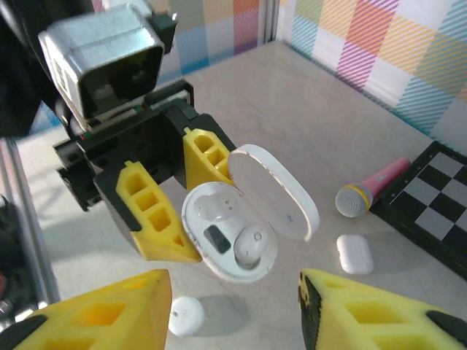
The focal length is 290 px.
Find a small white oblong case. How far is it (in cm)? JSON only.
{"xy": [355, 253], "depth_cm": 41.0}
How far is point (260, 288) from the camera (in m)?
0.405
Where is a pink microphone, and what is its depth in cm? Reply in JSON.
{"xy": [371, 186], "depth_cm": 46.0}
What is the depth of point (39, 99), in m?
0.212
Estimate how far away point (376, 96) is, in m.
0.654
